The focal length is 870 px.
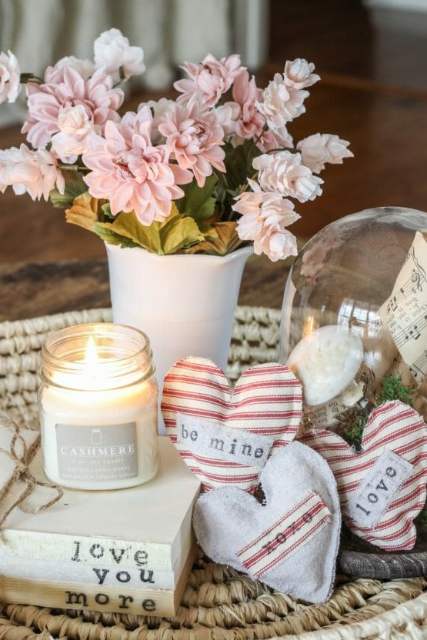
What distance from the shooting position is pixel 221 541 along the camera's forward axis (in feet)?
2.30

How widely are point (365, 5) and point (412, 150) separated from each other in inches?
112

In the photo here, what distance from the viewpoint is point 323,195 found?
285 cm

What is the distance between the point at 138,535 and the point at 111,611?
80mm

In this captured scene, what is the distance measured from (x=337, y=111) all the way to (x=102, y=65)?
293 centimetres

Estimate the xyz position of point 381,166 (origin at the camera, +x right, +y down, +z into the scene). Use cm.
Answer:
(61, -56, 314)

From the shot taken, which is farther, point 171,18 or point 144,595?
point 171,18

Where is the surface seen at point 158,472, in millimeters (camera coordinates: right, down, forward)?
(-47, 130, 738)

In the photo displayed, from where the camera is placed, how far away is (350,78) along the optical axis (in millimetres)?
4068

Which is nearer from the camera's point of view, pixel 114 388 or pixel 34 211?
pixel 114 388

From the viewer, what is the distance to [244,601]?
2.37ft

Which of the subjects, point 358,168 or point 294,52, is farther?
point 294,52

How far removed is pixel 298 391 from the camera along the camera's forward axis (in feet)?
2.35

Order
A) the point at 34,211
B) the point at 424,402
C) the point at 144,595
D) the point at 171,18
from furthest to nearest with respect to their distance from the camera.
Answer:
the point at 171,18
the point at 34,211
the point at 424,402
the point at 144,595

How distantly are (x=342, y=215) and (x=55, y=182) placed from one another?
2.00 metres

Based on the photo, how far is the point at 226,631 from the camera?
2.18ft

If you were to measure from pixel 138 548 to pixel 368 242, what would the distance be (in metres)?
0.37

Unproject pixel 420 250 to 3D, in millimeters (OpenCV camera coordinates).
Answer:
(182, -61, 762)

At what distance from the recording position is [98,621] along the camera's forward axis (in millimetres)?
682

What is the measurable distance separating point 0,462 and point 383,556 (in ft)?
1.09

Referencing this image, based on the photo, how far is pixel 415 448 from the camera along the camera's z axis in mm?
700

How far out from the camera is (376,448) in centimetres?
70

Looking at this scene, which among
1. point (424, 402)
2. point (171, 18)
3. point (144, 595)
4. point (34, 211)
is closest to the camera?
point (144, 595)
